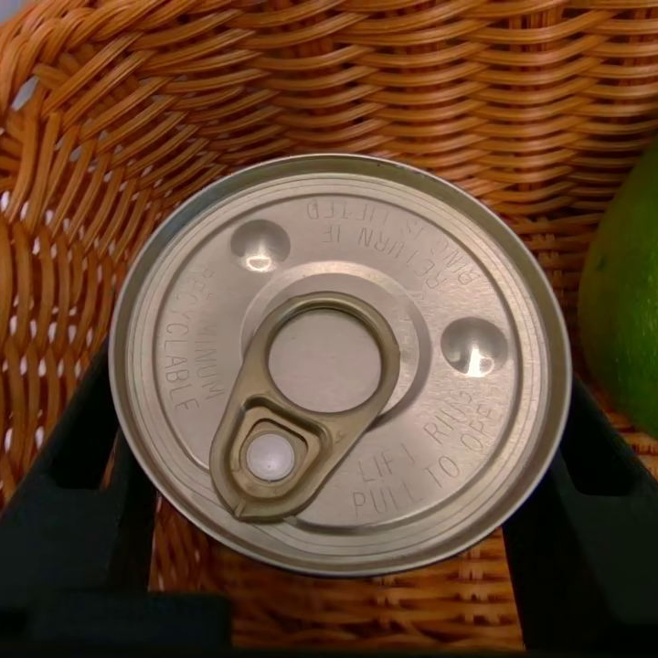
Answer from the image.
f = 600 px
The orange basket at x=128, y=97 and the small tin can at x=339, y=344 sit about 93 millimetres from each other.
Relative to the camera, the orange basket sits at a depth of 143 millimetres.
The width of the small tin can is 66 millimetres.
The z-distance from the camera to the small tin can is 85 millimetres.
